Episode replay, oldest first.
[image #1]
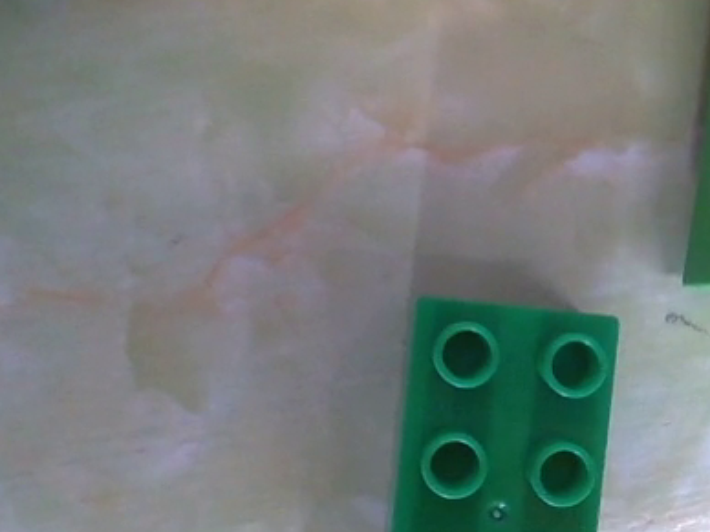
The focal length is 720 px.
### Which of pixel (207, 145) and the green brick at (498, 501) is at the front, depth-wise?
green brick at (498, 501)

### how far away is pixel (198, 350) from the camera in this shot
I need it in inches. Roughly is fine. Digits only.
5

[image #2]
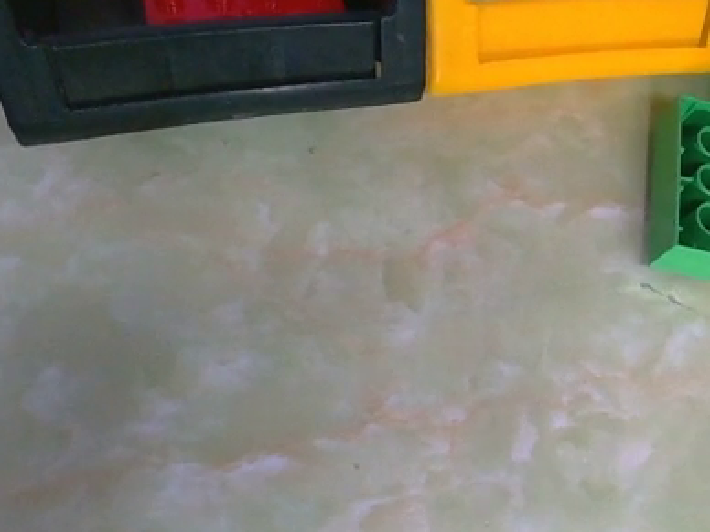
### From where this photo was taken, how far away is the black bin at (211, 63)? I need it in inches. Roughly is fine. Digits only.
9

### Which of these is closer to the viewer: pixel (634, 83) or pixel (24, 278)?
pixel (24, 278)

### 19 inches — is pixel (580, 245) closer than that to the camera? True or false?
true

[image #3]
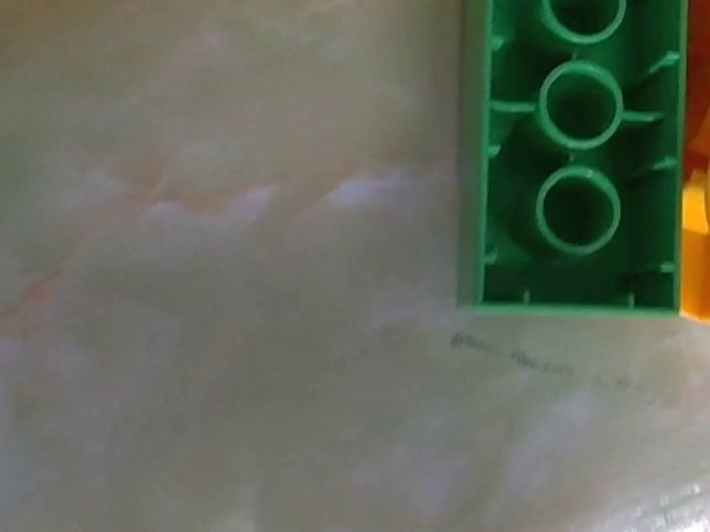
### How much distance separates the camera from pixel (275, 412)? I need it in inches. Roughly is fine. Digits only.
5

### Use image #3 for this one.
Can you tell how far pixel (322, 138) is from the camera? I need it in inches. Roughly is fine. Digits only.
5

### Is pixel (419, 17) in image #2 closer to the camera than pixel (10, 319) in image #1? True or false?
false

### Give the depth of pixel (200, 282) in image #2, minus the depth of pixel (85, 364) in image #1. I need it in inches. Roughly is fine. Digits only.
4

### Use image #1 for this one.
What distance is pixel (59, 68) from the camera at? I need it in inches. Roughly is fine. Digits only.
5

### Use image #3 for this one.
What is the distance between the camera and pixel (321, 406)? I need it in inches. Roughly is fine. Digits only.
5

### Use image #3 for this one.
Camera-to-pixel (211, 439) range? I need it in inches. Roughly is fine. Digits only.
5

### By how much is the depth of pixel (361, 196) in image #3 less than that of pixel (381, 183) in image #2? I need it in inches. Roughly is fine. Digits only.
5

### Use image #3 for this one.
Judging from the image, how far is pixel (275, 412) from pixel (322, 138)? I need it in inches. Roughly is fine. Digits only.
2

